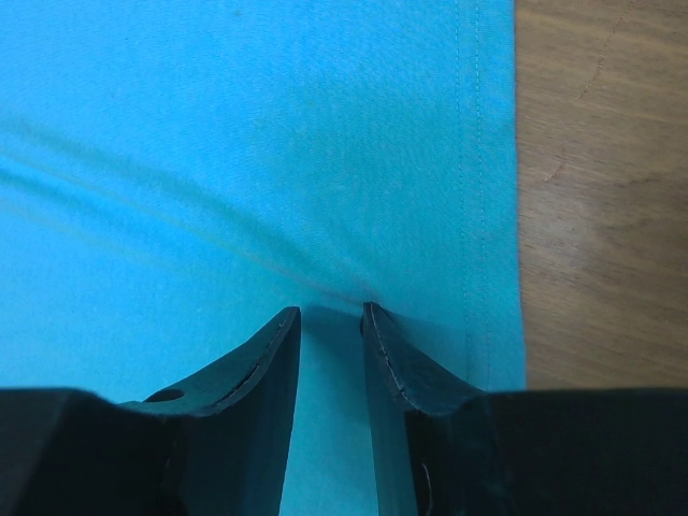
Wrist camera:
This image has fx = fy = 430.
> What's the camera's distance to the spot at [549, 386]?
0.141 m.
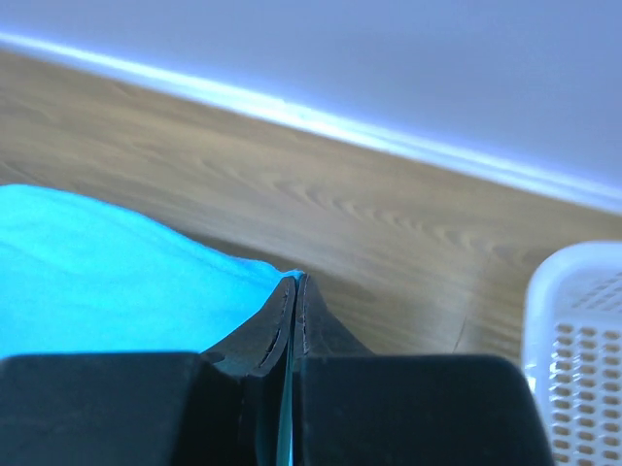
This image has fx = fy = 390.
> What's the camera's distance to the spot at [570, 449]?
0.278 m.
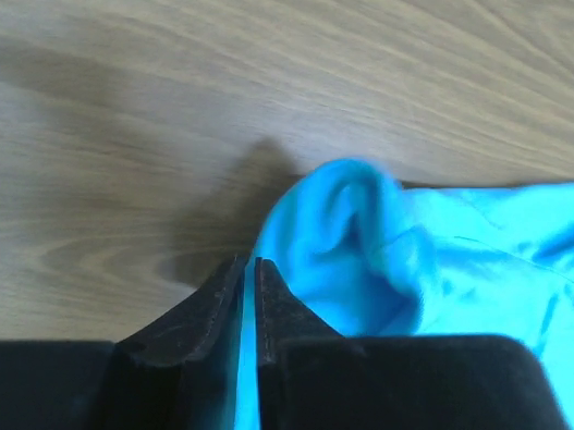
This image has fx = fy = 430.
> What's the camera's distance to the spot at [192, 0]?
0.162 m.
